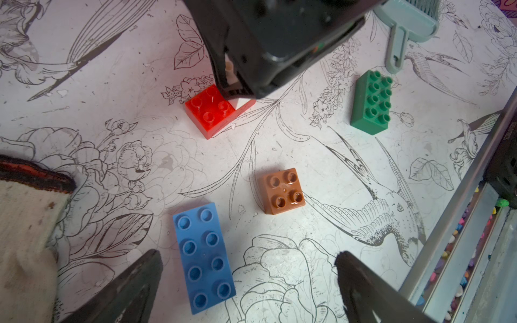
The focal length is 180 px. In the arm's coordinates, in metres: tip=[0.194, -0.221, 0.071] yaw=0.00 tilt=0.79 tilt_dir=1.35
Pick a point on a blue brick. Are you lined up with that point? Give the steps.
Blue brick: at (207, 271)
Where the gripper would land, going straight down: (233, 244)
Offset right in the image ~ -0.021 m
Offset up in the image ~ -0.015 m
Image right, in the arm's axes = (cos(yaw), sin(yaw)) = (cos(0.00), sin(0.00)) = (1.000, 0.000)
Image up, in the arm's axes = (-sin(yaw), cos(yaw)) = (0.000, 1.000)
Move = offset right * image right + offset up * image up = -0.021 * (1.000, 0.000) + (-0.015) * (0.000, 1.000) = (-0.021, -0.015) m
Target = tip + move = (0.194, -0.221) + (-0.021, -0.015) = (0.173, -0.236) m
Distance to move = sqrt((-0.021)**2 + (-0.015)**2) = 0.026 m
Lined up (within 0.02 m)? 0.026 >= 0.02, so no
